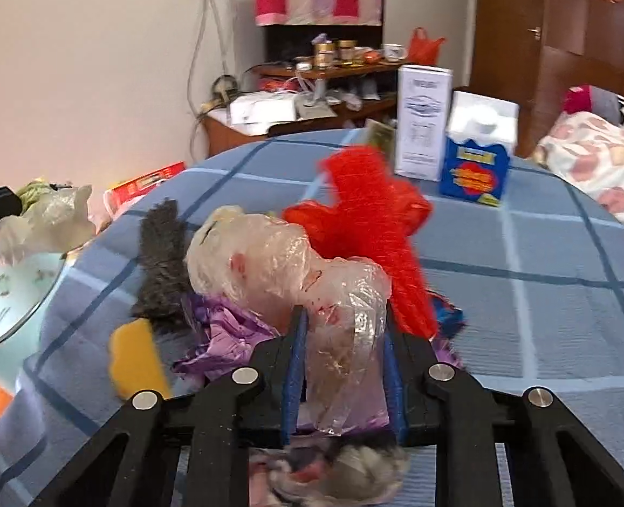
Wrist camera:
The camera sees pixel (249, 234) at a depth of 5.9 in.
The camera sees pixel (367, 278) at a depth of 4.6 in.
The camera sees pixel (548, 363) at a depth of 6.8 in.
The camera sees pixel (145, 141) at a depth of 51.5 in.
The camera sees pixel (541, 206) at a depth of 12.3 in.
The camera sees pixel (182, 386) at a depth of 7.2 in.
